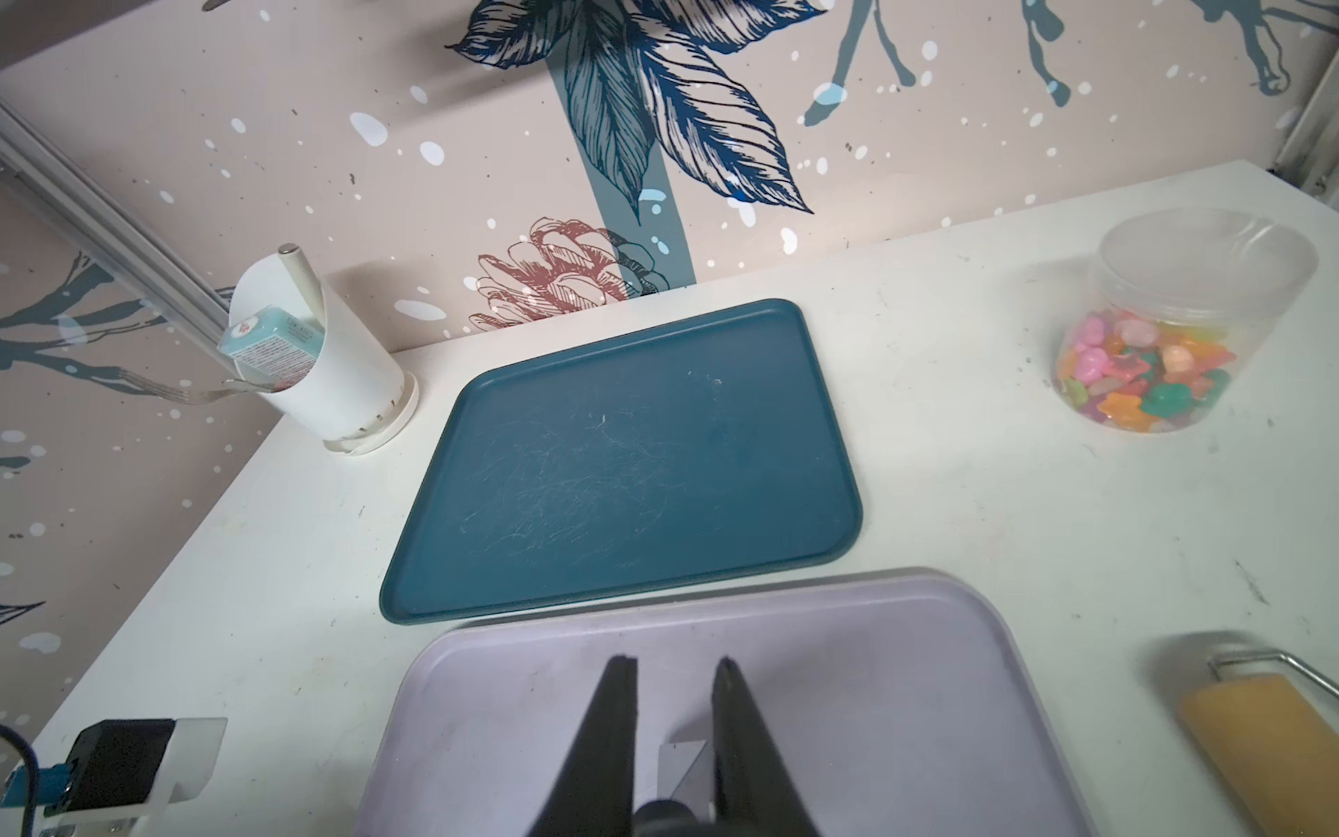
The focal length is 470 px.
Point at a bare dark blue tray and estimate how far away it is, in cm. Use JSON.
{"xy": [630, 463], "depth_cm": 40.2}
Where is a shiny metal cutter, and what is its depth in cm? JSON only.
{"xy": [678, 768], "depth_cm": 6.6}
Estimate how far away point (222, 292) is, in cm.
61.2
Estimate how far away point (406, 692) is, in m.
0.33
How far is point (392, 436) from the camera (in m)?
0.53
